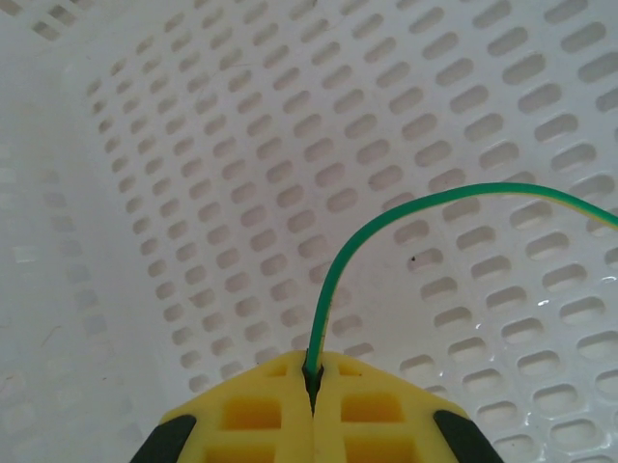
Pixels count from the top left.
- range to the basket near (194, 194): 6in
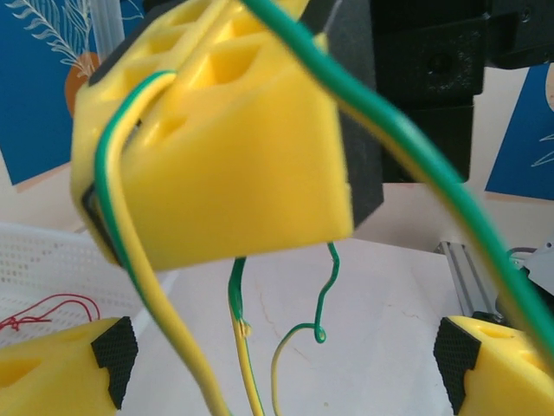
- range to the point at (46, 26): 22in
